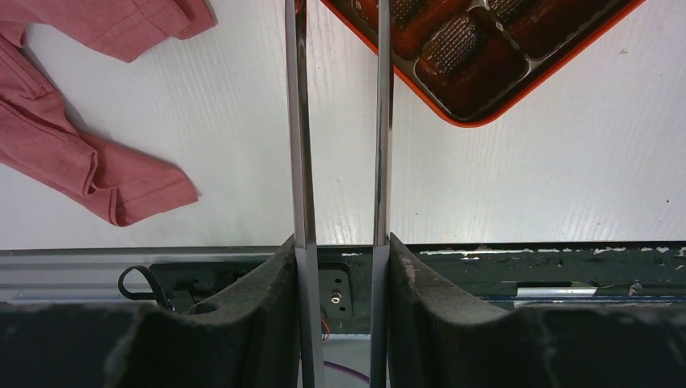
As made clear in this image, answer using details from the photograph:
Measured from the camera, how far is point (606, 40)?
20.5cm

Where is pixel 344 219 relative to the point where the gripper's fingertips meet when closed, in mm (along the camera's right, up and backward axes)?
(-2, -2, -146)

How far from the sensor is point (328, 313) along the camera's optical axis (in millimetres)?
351

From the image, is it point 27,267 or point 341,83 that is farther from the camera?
point 27,267

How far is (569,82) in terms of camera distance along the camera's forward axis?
21.9cm

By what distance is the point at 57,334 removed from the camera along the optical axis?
0.033m

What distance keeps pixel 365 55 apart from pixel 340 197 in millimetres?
111

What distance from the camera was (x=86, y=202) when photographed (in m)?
0.283

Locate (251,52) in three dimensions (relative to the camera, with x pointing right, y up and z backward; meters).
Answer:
(-0.063, 0.092, -0.224)

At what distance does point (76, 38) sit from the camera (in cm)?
20.7

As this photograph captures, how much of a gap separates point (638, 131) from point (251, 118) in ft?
0.873

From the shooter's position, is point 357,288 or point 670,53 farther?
point 357,288

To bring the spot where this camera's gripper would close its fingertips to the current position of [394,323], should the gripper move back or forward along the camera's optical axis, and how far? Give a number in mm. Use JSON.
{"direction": "back", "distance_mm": 49}

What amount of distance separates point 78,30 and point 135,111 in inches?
2.45

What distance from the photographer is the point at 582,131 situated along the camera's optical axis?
0.777 feet

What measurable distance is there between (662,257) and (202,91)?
0.388 metres

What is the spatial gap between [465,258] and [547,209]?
7.7cm

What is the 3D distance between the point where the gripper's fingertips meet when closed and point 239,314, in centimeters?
8.5

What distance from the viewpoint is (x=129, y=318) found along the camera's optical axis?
0.034 meters

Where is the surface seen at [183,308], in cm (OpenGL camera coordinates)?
(-17.1, -11.7, -36.0)

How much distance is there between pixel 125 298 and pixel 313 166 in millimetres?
272

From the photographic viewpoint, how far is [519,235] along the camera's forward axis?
0.291m

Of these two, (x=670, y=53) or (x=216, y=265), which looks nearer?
(x=670, y=53)

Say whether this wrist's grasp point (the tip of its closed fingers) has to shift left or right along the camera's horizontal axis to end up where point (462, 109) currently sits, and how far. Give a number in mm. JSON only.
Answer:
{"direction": "right", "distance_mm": 63}

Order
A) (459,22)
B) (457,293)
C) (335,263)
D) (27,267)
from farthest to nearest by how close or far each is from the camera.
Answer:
1. (27,267)
2. (335,263)
3. (459,22)
4. (457,293)

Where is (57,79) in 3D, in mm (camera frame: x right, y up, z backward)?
(-205, 81, -243)

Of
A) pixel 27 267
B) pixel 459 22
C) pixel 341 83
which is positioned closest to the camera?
pixel 459 22
